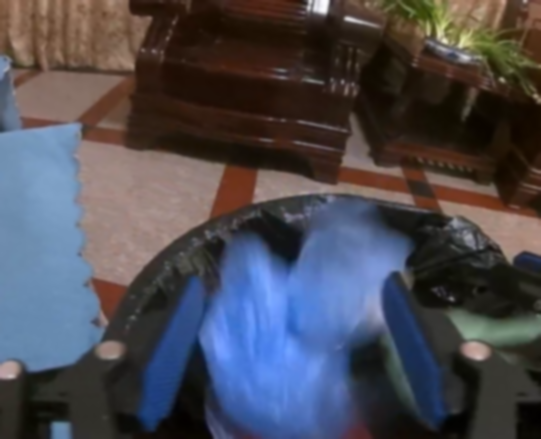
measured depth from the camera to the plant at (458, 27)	4.1 feet
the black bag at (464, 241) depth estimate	1.0 feet
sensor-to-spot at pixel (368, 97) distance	5.5 feet
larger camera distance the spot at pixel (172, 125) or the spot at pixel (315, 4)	The spot at pixel (315, 4)
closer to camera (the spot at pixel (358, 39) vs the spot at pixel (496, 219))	The spot at pixel (358, 39)
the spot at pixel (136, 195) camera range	3.7 feet
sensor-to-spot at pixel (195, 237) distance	0.9 feet
